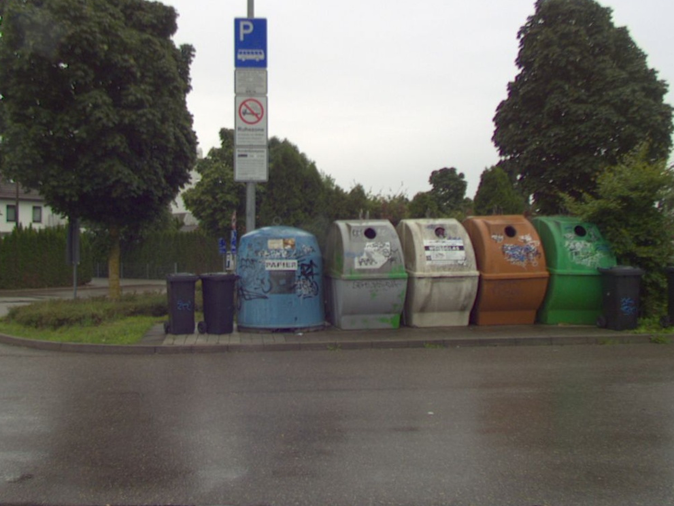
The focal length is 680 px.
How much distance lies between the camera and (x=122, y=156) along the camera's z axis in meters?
12.1

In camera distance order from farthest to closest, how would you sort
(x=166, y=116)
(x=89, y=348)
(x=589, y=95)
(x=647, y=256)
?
1. (x=589, y=95)
2. (x=166, y=116)
3. (x=647, y=256)
4. (x=89, y=348)

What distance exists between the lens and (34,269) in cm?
3333

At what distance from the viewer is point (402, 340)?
31.5 feet

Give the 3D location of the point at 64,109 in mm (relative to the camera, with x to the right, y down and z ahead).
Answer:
(-5858, -2993, 13954)

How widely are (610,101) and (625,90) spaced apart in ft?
1.22

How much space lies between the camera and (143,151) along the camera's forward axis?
13.4 metres

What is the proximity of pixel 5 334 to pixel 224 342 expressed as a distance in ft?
13.3

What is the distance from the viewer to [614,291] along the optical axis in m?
10.6

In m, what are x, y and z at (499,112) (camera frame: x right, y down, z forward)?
(3.80, -3.24, 16.53)

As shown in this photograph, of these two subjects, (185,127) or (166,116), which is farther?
(185,127)

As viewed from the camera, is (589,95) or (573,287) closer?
(573,287)

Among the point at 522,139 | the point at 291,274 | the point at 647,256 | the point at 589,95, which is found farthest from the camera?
the point at 522,139

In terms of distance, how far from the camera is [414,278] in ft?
34.6

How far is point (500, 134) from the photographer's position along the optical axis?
16384 millimetres

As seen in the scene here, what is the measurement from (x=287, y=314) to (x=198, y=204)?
56.6 feet

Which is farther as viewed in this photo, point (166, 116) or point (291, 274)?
point (166, 116)

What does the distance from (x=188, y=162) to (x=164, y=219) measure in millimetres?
1271

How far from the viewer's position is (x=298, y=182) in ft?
40.4

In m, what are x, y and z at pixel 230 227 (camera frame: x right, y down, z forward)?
(-4.17, -0.97, 26.28)

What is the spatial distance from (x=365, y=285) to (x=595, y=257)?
359 cm

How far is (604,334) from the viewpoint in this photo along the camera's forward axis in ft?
33.0

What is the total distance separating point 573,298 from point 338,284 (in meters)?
3.63
